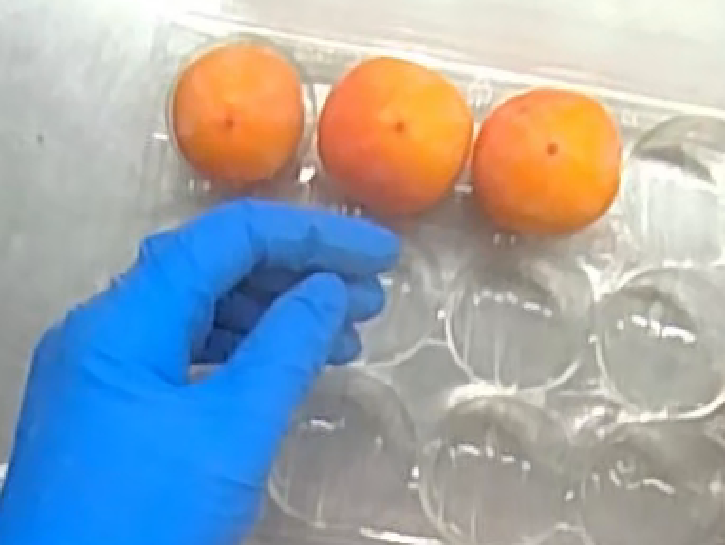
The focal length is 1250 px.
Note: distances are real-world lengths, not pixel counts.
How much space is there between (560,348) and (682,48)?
0.101m

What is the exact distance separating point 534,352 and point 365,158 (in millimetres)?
91

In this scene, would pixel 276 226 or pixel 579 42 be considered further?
pixel 579 42

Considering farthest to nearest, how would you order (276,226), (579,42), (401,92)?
(579,42), (401,92), (276,226)

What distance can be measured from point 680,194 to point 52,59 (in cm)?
20.8

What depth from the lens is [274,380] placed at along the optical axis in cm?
29.4

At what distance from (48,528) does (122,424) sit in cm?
2.7

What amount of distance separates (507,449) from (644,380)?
0.049 meters

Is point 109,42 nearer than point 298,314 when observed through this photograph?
No

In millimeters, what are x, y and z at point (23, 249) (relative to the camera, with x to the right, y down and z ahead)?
(-107, -7, 403)

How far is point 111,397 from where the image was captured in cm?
27.7

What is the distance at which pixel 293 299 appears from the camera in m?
0.307

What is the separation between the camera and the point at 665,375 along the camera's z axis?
0.400m

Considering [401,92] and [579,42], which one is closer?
[401,92]

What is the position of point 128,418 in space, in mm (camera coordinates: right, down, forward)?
(-51, 32, 276)

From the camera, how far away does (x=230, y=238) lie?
298mm

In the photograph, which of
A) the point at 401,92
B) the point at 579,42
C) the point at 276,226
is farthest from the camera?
the point at 579,42

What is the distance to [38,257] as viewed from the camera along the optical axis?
40.3 cm

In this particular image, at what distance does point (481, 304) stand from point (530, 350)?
21mm

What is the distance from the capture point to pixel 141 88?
1.319 feet

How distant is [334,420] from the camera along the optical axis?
39.6 centimetres

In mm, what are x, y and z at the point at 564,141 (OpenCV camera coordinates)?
(56, -36, 345)

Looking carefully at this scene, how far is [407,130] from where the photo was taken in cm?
34.7
